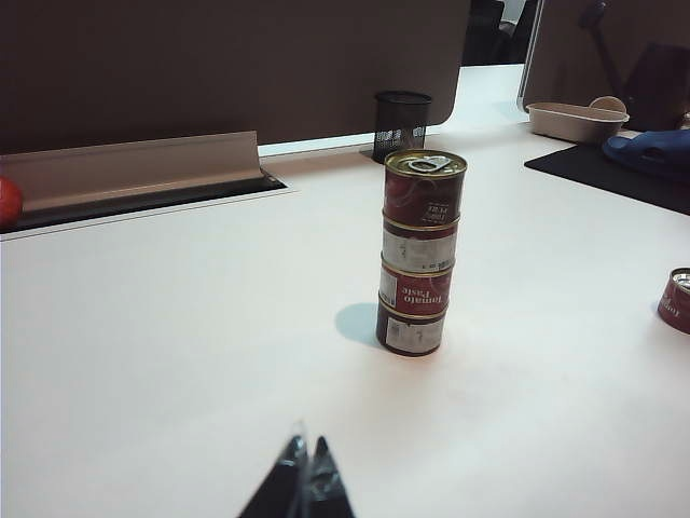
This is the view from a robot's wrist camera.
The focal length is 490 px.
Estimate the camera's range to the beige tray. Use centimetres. 92.8
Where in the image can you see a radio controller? not in this picture
